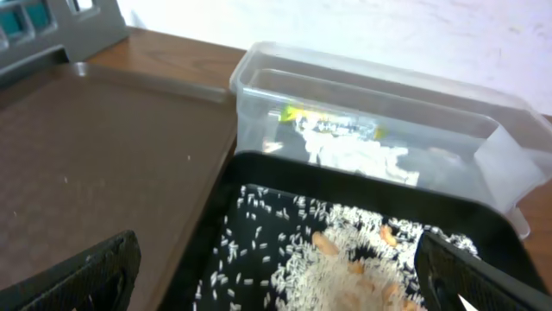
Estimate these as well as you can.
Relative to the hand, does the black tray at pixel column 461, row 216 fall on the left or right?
right
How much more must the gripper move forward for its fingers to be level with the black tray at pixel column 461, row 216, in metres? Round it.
0.15 metres
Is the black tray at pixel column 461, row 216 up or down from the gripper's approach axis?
down
